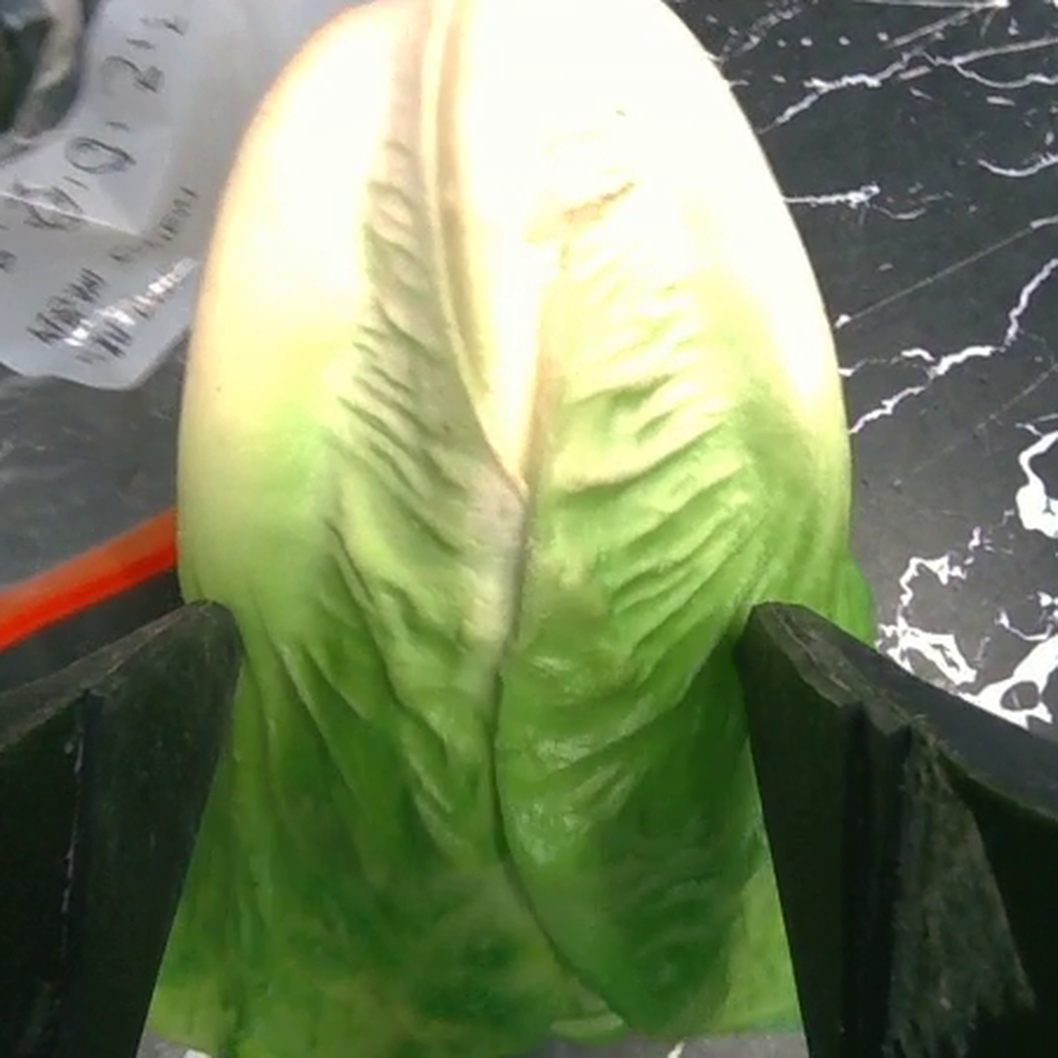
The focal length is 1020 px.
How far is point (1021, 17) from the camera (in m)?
0.279
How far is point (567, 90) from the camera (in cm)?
13.3
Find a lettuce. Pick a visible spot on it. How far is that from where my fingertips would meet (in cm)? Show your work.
Where the fingertips would meet: at (485, 622), depth ≈ 14.9 cm
Lettuce: at (509, 400), depth ≈ 12.9 cm
Forward = object depth − fingertip depth = 12.9 − 14.9 = -2.0 cm
Right of the fingertips ≈ 0.4 cm
Down from the fingertips ≈ -3.0 cm
Total distance = √(forward² + right² + down²) = √((-2.0)² + 0.4² + (-3.0)²) = 3.6 cm
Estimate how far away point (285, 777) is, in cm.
14.1
